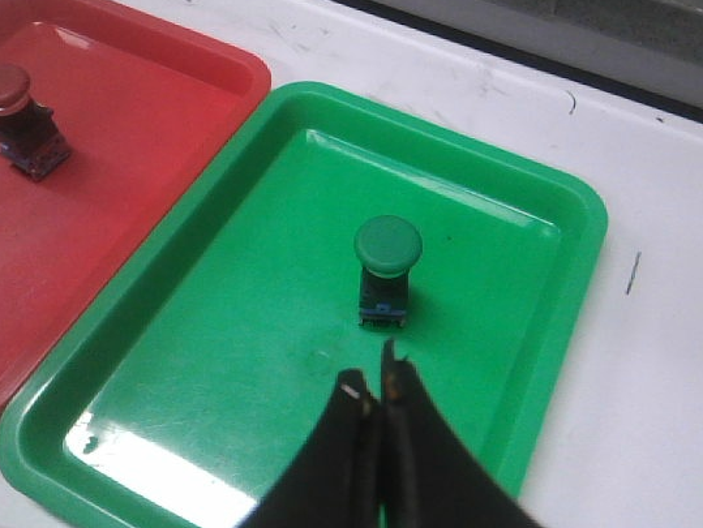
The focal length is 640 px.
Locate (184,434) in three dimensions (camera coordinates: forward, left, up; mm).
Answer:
(376, 96, -98)

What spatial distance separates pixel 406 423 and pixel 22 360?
13.18 inches

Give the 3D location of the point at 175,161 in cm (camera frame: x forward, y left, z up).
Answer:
(47.8, 13.0, 7.7)

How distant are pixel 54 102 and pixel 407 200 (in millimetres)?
286

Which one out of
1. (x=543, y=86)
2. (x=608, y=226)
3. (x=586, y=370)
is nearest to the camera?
(x=586, y=370)

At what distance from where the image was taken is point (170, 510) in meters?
0.355

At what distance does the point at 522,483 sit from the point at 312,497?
0.297 m

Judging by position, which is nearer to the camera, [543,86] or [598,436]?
[598,436]

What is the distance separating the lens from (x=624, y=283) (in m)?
0.435

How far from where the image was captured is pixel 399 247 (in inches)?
13.99

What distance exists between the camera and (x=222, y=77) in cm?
51.0

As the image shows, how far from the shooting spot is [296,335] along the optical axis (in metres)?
0.409

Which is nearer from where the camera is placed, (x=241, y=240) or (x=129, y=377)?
(x=129, y=377)

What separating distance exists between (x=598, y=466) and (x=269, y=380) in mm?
197

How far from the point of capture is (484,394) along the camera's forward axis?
390 mm

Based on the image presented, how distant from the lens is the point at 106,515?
332 millimetres

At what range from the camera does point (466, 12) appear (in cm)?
53.9

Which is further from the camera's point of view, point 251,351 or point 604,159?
point 604,159

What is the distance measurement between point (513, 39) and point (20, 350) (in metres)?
0.441

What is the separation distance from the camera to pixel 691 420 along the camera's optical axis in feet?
1.271

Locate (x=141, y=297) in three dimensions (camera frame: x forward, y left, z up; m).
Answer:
(0.401, 0.129, -0.021)

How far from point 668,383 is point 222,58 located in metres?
0.392

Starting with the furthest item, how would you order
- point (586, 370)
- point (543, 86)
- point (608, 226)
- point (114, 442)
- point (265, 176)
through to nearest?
point (543, 86)
point (265, 176)
point (608, 226)
point (586, 370)
point (114, 442)
